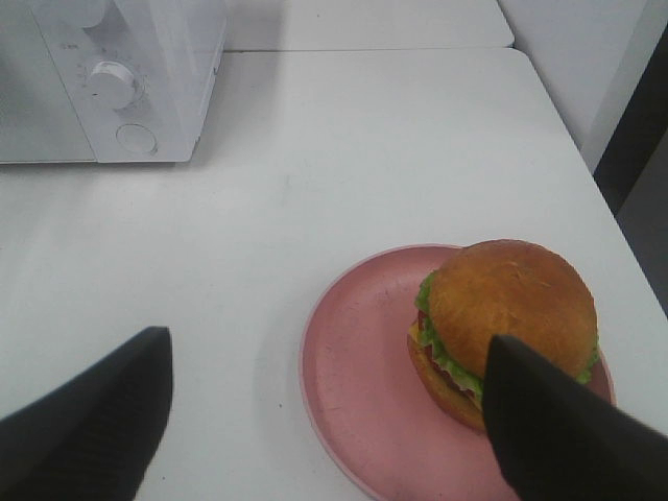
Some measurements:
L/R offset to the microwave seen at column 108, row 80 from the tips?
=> Left by 0.184 m
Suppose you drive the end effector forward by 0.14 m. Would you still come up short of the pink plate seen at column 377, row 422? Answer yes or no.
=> Yes
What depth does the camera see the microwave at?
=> 0.436 m
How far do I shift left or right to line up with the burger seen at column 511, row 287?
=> Right by 0.098 m
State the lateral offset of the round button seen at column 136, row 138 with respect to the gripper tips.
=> Left by 0.184 m
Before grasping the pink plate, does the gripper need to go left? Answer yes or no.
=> No
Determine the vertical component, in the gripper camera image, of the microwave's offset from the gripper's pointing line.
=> Up by 0.039 m
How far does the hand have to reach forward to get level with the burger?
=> 0.166 m
